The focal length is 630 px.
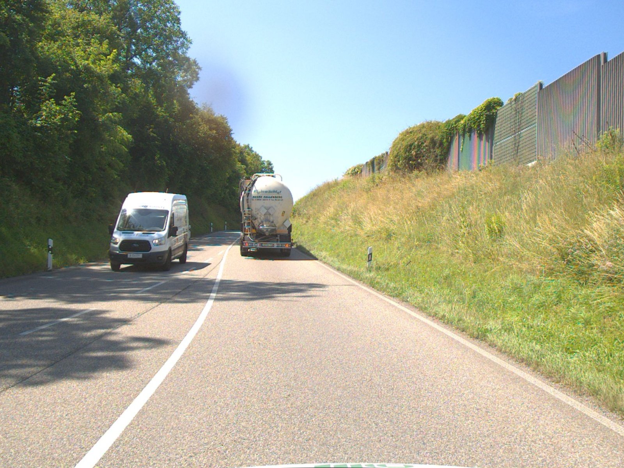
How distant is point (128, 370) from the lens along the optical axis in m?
7.15

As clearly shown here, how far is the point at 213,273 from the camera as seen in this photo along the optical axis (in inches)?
855

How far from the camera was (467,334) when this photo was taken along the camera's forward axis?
30.7 ft

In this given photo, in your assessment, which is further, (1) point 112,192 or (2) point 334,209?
(2) point 334,209

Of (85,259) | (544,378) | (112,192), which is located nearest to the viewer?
(544,378)

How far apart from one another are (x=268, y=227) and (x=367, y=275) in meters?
10.9

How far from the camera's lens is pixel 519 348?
779 centimetres

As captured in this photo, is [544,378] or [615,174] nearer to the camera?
[544,378]

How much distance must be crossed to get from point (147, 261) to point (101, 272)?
1568 mm

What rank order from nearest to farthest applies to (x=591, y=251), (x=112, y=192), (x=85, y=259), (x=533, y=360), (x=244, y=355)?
(x=533, y=360), (x=244, y=355), (x=591, y=251), (x=85, y=259), (x=112, y=192)

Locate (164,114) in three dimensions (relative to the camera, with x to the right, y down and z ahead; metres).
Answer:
(-13.07, -10.11, 56.32)

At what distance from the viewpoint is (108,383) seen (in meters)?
6.53

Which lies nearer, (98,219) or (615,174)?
(615,174)

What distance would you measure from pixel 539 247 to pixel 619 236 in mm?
2867

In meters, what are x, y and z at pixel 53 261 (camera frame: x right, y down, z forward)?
(-8.65, 0.87, 21.34)

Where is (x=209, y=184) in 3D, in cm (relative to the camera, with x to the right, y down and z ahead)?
(-1212, -560, 7487)

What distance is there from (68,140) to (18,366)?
22.5 meters

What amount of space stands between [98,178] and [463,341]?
1168 inches

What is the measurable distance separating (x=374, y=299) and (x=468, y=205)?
6.47 meters

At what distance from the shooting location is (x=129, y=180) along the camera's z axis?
51276 millimetres

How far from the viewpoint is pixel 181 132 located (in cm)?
5514

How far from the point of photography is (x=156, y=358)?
7.76m

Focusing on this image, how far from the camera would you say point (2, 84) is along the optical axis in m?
28.8
